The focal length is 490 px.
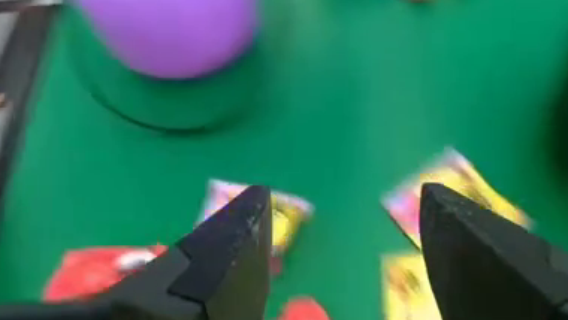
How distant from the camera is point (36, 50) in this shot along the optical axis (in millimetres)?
501

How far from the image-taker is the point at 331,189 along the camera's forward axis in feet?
1.294

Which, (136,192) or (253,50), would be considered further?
(253,50)

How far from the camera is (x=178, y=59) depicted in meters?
0.420

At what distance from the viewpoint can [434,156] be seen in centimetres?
40.1

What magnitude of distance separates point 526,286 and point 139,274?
0.053 m

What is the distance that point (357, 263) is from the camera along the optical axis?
361mm

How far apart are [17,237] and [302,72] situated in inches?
11.08

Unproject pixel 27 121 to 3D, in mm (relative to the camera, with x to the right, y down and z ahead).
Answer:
(-240, -36, 456)

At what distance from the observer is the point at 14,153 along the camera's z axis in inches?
17.29

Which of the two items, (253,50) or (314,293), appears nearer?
(314,293)

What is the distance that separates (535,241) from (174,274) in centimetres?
5.5

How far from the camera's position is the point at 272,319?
347 millimetres

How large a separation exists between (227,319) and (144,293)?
0.013 meters

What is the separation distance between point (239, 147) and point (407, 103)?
0.507 ft

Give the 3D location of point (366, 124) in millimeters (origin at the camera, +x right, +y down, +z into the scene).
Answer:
(73, -31, 422)

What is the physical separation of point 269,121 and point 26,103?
0.239 m

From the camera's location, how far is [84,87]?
0.471 m

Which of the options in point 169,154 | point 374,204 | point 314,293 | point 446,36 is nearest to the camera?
point 314,293

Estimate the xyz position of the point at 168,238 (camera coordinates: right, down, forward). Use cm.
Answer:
(-9.0, 6.1, 38.6)

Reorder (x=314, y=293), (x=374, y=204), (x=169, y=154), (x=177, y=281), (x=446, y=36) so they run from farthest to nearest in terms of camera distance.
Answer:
1. (x=446, y=36)
2. (x=169, y=154)
3. (x=374, y=204)
4. (x=314, y=293)
5. (x=177, y=281)

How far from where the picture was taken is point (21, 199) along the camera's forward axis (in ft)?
1.361

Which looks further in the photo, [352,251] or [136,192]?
[136,192]
